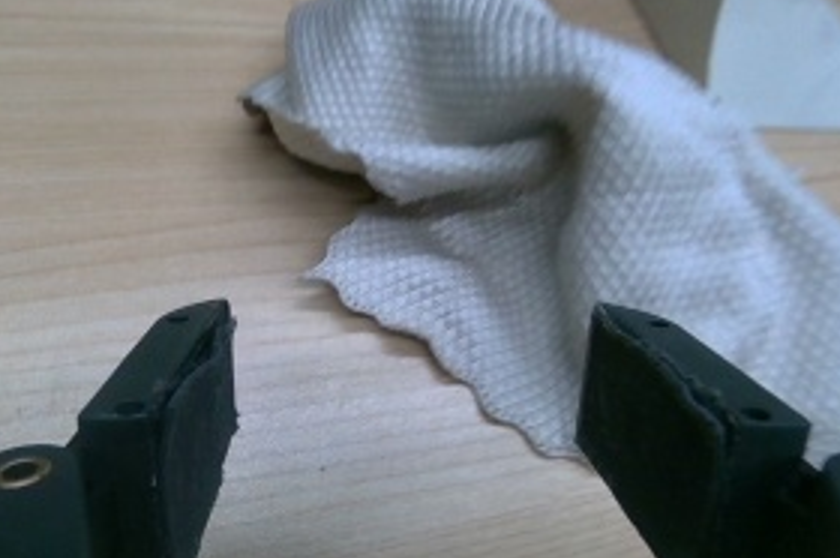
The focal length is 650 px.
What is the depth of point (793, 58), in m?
0.24
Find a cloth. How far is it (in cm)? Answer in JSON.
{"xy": [613, 205], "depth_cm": 14.2}
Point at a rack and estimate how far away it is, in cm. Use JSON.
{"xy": [793, 43], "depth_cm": 24.6}
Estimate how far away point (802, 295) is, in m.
0.15
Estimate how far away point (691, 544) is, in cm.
7.3
